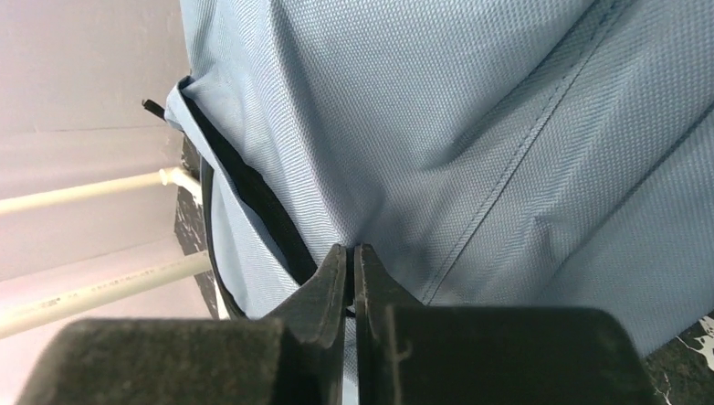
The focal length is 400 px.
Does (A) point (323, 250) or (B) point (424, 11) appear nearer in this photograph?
(B) point (424, 11)

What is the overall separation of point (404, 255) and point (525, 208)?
0.055 m

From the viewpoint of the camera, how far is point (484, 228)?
14.3 centimetres

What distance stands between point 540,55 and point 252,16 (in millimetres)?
94

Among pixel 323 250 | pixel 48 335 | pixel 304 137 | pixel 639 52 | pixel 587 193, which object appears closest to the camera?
pixel 639 52

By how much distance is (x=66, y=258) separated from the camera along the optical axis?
882 mm

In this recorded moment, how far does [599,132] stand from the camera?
0.109 metres

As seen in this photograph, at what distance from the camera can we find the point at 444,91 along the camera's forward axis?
0.118 meters

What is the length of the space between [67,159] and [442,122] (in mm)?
790

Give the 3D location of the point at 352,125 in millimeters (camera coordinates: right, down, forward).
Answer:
(-1, -28, 143)

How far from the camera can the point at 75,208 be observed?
78.6 centimetres

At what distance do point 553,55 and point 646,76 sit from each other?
0.023 meters

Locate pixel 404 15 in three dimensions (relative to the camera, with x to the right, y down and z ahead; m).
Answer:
(0.013, -0.052, 0.110)

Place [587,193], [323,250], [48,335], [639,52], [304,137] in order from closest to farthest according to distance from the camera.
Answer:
[639,52] → [587,193] → [304,137] → [323,250] → [48,335]

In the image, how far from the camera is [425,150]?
0.138 meters

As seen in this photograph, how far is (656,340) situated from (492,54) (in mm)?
123

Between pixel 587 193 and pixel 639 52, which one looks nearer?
pixel 639 52

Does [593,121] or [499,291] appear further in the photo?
[499,291]

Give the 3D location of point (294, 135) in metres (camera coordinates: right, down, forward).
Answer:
(-0.023, -0.024, 0.145)

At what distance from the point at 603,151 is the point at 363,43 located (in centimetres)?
7.6

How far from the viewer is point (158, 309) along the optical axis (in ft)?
2.991

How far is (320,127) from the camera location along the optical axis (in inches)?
5.69

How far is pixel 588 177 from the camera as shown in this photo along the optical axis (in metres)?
0.115
